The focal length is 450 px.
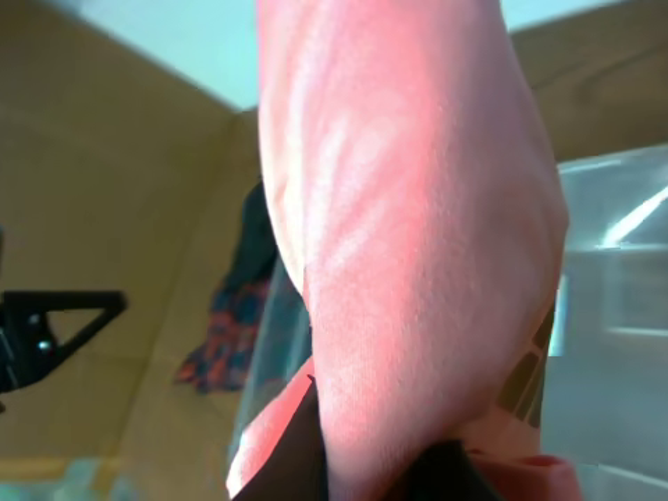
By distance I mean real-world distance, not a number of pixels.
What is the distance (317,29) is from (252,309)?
0.60 meters

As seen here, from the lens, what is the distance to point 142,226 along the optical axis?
99.2 centimetres

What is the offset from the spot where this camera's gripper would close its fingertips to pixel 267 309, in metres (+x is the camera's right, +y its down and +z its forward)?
(-0.101, 0.051, 0.567)

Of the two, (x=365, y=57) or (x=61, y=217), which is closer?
(x=365, y=57)

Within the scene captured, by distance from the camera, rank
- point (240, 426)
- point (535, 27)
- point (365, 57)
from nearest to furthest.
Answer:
1. point (365, 57)
2. point (535, 27)
3. point (240, 426)

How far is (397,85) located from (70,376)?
1057mm

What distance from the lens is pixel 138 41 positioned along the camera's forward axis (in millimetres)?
925

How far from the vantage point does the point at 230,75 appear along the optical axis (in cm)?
94.5

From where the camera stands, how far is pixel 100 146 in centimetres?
92.8

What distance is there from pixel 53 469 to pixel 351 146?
1.13 metres

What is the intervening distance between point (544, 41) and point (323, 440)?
0.54m

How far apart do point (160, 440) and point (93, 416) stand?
0.21m

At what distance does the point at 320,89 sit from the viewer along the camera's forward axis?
109mm

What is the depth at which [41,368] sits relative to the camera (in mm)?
336

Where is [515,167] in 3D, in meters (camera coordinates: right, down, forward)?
(0.038, -0.017, 0.091)

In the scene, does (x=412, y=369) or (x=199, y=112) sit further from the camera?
(x=199, y=112)

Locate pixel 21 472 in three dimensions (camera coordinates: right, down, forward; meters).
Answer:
(-0.603, 0.431, 0.926)

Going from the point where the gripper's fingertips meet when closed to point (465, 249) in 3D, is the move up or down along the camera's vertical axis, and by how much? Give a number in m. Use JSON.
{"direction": "up", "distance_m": 0.035}

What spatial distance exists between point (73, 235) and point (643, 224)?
3.130 ft

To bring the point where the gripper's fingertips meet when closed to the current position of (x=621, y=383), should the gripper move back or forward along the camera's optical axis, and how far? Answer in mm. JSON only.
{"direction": "forward", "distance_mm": 231}

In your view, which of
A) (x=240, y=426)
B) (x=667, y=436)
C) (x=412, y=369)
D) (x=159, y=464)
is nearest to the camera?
(x=412, y=369)

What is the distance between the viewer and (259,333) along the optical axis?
65.3cm

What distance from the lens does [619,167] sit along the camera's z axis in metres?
0.37

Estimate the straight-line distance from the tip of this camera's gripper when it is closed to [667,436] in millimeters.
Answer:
317

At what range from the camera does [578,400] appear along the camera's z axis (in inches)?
13.56

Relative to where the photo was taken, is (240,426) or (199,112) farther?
(199,112)

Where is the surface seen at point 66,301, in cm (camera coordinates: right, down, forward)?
(-19.9, 3.8, 35.3)
